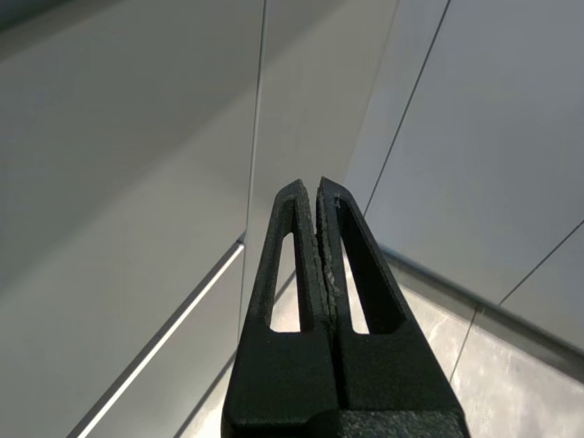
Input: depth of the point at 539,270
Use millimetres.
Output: 817mm
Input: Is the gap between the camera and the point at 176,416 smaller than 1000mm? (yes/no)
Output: Yes
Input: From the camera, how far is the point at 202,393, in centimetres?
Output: 71.7cm
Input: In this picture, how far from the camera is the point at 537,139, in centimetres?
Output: 66.1cm
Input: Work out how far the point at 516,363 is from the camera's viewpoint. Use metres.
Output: 0.964m
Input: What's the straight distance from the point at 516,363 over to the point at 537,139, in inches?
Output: 20.8in
